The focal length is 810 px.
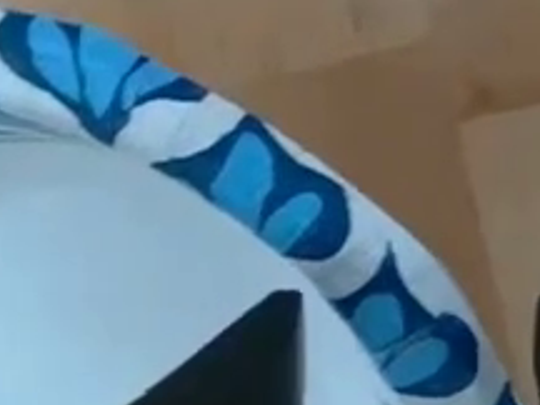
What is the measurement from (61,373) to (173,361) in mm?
22

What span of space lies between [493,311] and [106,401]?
0.08 meters

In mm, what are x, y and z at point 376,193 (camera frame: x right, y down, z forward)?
(20, -2, 150)

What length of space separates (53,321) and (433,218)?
0.241 feet

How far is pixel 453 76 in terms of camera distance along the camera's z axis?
5.42 inches

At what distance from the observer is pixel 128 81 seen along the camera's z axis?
0.291 feet

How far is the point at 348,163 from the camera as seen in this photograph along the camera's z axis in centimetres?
15.0

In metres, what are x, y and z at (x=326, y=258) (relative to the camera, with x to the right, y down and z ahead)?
(0.006, 0.006, 0.088)

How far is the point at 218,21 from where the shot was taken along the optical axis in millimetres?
148

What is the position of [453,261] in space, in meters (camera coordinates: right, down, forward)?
(0.035, 0.011, 0.150)

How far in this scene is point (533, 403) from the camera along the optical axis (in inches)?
6.06

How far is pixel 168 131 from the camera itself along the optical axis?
0.09 meters

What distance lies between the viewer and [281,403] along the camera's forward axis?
80 millimetres

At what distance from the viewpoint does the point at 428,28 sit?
0.14 m

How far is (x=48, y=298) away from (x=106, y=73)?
77 mm

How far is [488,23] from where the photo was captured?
13.3 cm

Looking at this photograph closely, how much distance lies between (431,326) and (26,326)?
0.309 feet
